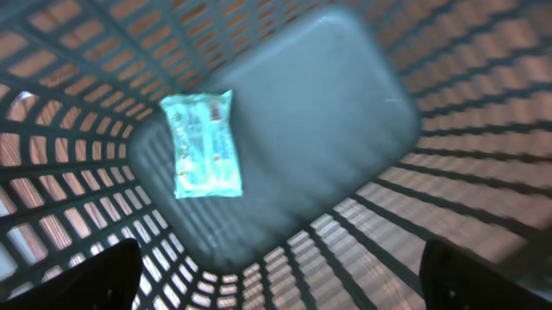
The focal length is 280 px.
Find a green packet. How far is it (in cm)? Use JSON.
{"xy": [208, 176], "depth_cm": 34.6}
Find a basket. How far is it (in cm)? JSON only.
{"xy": [454, 128], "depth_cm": 31.2}
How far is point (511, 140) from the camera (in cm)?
24.4
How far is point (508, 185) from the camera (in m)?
0.232
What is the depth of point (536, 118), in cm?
22.3
